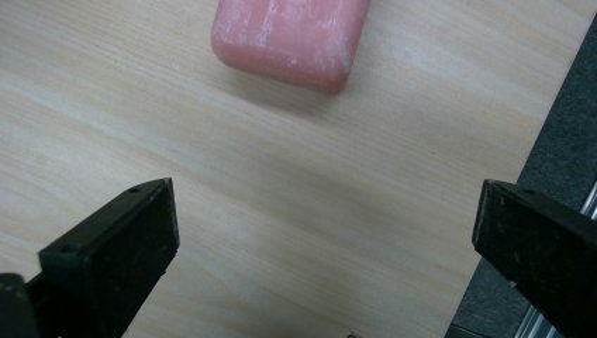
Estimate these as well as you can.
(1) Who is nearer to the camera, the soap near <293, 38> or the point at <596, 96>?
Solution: Looks like the soap near <293, 38>.
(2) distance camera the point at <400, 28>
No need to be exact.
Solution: Depth: 5 inches.
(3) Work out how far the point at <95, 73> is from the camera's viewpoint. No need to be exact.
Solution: About 5 inches from the camera.
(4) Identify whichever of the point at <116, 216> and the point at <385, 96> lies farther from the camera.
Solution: Farther: the point at <385, 96>
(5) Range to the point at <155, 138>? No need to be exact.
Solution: Its depth is about 6 inches.
